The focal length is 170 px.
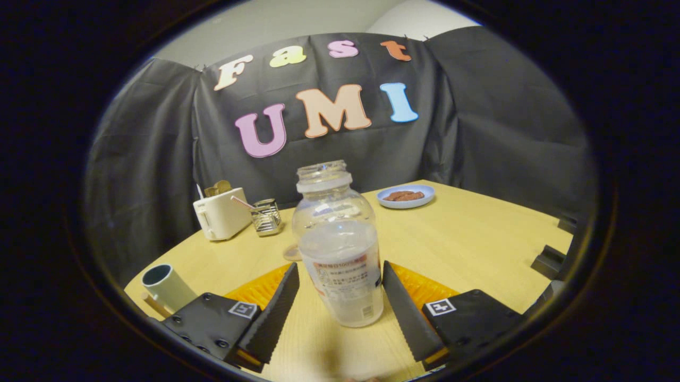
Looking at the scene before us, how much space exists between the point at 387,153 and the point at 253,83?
36.71 inches

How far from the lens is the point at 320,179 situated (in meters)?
0.114

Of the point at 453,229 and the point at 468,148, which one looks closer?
the point at 453,229

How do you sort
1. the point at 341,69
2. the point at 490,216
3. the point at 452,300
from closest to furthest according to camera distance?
the point at 452,300
the point at 490,216
the point at 341,69

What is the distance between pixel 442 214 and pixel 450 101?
0.899 m

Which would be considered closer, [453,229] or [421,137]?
[453,229]

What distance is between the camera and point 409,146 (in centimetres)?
83.0

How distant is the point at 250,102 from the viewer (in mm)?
746

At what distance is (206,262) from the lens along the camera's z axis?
337mm

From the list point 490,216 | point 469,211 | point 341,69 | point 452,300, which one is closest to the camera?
point 452,300

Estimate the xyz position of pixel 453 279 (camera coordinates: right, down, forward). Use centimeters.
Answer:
(15.2, 13.1, 17.9)

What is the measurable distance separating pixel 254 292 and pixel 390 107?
99.1 cm

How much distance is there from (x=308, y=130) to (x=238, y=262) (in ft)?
2.444

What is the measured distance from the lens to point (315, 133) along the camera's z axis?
81.4cm

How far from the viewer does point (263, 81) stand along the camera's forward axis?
28.05 inches

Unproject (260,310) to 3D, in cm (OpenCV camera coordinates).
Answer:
(-4.5, 7.0, 6.6)

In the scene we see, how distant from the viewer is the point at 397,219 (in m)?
0.423

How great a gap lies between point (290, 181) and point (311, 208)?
0.810 m

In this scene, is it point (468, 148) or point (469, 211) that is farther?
point (468, 148)

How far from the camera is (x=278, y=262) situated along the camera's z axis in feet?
1.050

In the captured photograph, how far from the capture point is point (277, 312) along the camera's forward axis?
0.256 feet

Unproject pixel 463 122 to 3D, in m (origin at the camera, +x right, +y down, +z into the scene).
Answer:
(0.716, -0.515, 0.765)

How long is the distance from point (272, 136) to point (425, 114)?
33.01 inches
